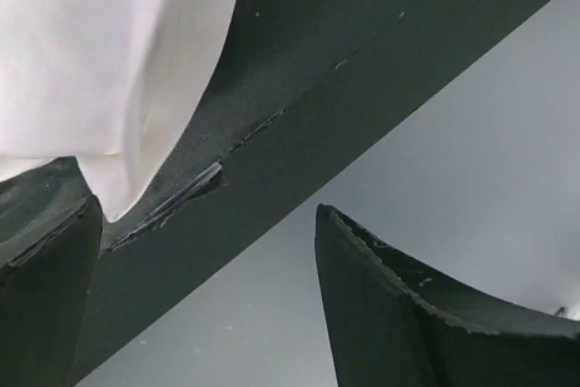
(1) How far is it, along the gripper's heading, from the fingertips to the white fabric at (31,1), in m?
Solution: 0.057m
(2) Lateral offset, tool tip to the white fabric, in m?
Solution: Left by 0.058m
